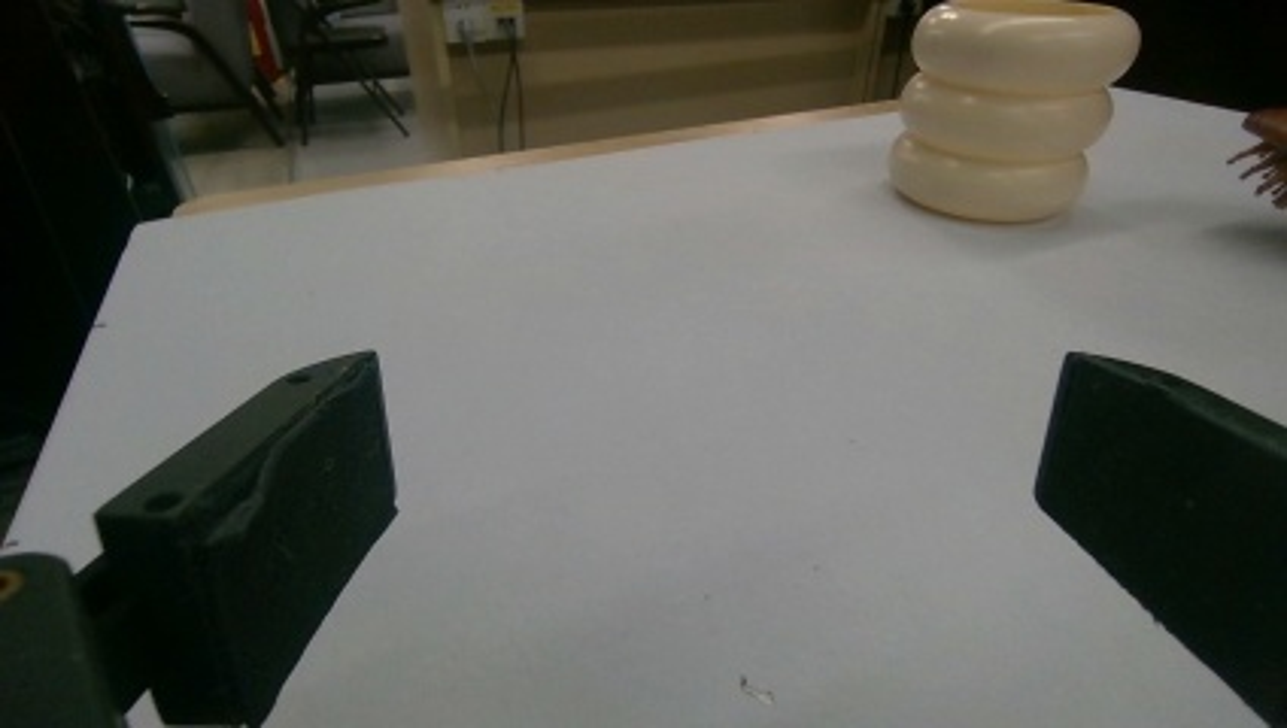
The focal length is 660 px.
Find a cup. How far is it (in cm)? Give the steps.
Position in the image: (1015, 107)
Opposite edges: (907, 91), (1104, 124)
Size in the image = √((1104 - 907)² + (124 - 91)²) = 200 px
Actual size ≈ 9.7 cm
Depth = focal length · actual size / size in the image = 660 · 9.7 / 200 = 32.0 cm
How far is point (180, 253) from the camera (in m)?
0.331
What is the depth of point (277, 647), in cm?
6.6
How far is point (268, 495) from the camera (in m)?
0.064
